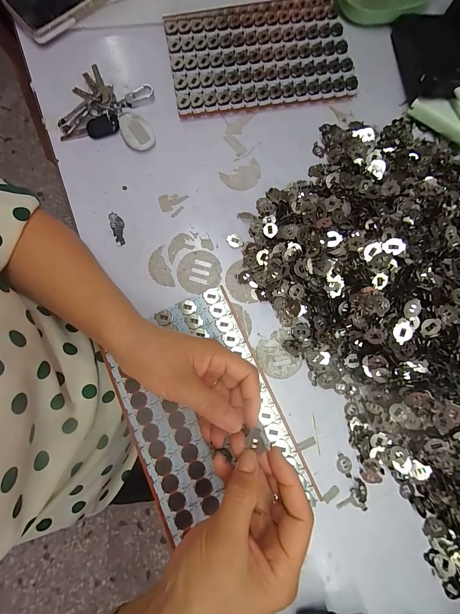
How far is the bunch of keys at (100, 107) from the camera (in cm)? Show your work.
Endpoints: (57, 123), (148, 124)
Real span ≈ 12.5 cm
Span in pixels = √((148 - 57)² + (124 - 123)²) = 91 px
Focal length ≈ 270 px
Depth = focal length × real span / span in pixels = 270 × 12.5 / 91 = 37.1 cm
